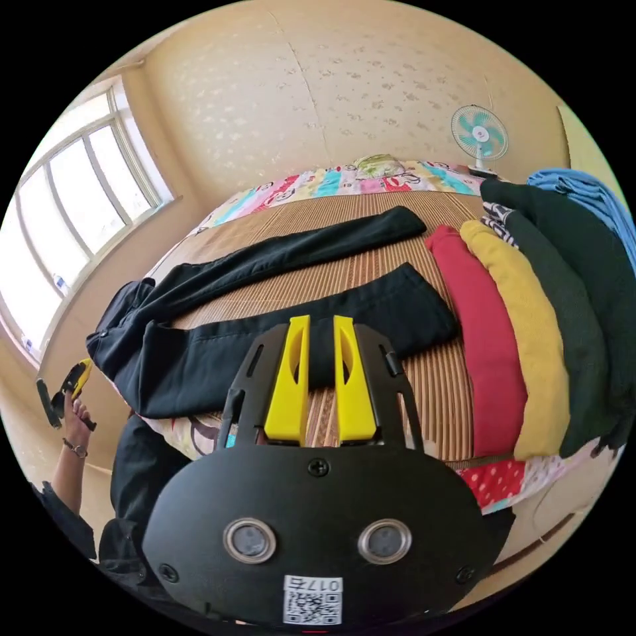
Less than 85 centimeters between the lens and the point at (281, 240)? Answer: yes
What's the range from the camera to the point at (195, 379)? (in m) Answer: roughly 0.259 meters
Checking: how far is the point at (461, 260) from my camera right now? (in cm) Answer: roughly 21.6 centimeters
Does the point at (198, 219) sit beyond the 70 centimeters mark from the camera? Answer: yes
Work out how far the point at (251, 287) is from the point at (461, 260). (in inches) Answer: roughly 16.0 inches
